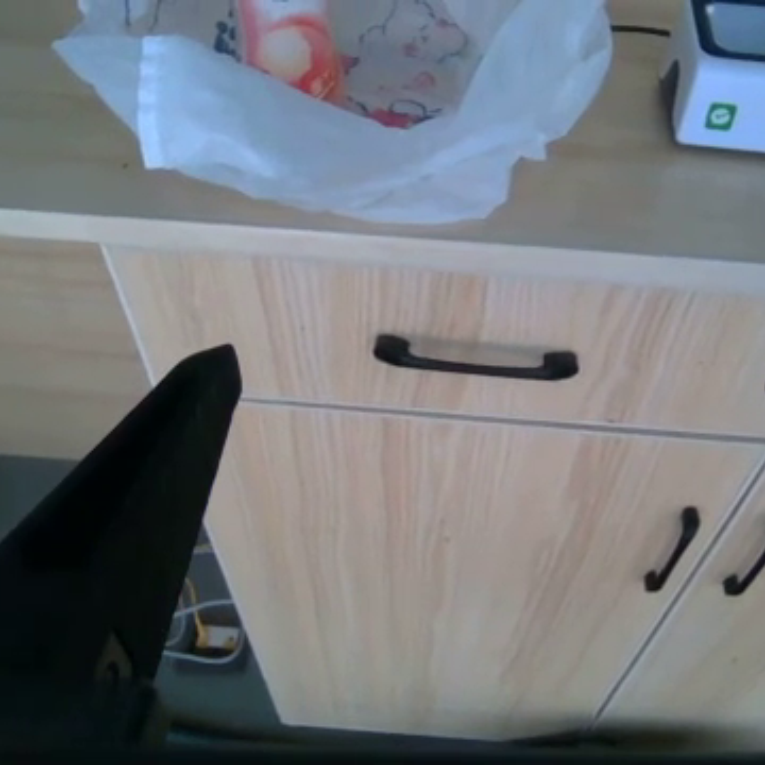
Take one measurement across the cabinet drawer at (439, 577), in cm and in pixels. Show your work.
True size ≈ 43.6 cm
Opposite edges: (222, 560), (669, 595)
Size in pixels = √((669 − 222)² + (595 − 560)²) = 448 px
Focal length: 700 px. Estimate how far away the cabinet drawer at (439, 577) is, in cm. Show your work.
Distance = focal length × true size ÷ size in pixels = 700 × 43.6 ÷ 448 = 68.1 cm
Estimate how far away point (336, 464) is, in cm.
55.3
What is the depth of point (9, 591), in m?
0.075
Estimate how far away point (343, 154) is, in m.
0.303
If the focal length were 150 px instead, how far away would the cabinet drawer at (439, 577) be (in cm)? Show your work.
Distance = focal length × true size ÷ size in pixels = 150 × 43.6 ÷ 448 = 14.6 cm
